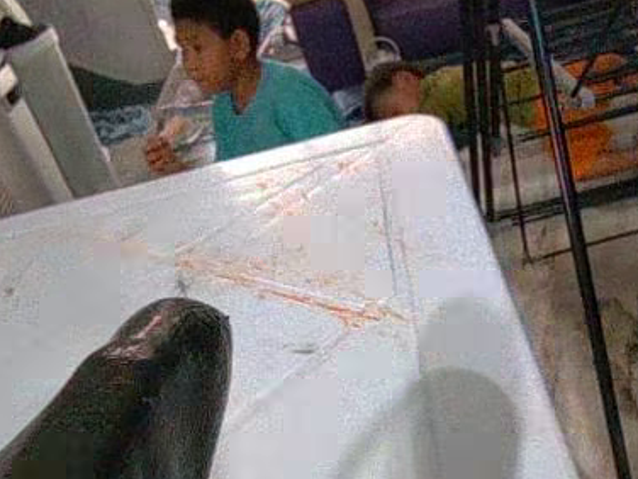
Which is nearer in depth, the surface at [436, 262] or the surface at [195, 413]? Reply in plain English.

Of the surface at [436, 262] and the surface at [195, 413], the lower depth value goes to the surface at [195, 413].

Which is nearer in depth, the surface at [481, 61] or the surface at [168, 350]? Reply in plain English.

Of the surface at [481, 61] and the surface at [168, 350], the lower depth value goes to the surface at [168, 350].

Which is nearer in depth, the surface at [486, 265] or the surface at [187, 286]? Reply in plain English.

Of the surface at [486, 265] and the surface at [187, 286], the lower depth value goes to the surface at [486, 265].

Judge whether the surface at [133, 396] lies more than 2 in away from the camera. Answer yes or no.

yes

